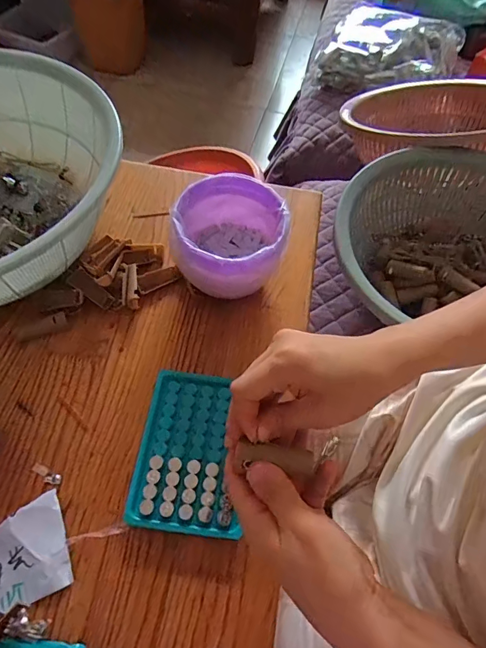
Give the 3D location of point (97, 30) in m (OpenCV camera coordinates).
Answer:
(-0.477, -0.967, 1.341)

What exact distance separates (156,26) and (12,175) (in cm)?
120.9

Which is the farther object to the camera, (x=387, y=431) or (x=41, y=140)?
(x=41, y=140)

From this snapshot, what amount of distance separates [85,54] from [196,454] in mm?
1597

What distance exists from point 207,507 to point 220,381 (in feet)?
0.36

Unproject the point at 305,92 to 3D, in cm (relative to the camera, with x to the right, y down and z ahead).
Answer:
(12.9, -47.8, 84.2)

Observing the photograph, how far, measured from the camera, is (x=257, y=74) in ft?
4.76

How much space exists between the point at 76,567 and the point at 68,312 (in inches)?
8.95

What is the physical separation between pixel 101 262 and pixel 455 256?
1.410 feet

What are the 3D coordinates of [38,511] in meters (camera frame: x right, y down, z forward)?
(-0.165, 0.151, 0.328)

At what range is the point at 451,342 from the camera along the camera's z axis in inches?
10.45

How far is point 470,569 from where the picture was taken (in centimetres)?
28.1

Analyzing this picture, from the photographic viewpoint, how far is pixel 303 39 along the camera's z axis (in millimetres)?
1653

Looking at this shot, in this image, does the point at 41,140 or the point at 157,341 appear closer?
the point at 157,341

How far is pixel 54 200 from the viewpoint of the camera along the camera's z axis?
0.47 meters

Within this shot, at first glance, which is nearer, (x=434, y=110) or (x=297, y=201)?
(x=297, y=201)

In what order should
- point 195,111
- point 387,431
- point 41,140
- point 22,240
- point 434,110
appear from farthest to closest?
point 195,111, point 434,110, point 41,140, point 22,240, point 387,431

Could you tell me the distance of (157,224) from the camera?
19.36 inches

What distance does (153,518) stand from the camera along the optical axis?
322 millimetres

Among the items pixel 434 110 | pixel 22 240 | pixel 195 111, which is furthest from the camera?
pixel 195 111

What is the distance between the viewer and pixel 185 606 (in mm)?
307

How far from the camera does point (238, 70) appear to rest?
1.45 meters

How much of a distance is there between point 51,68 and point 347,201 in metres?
0.36
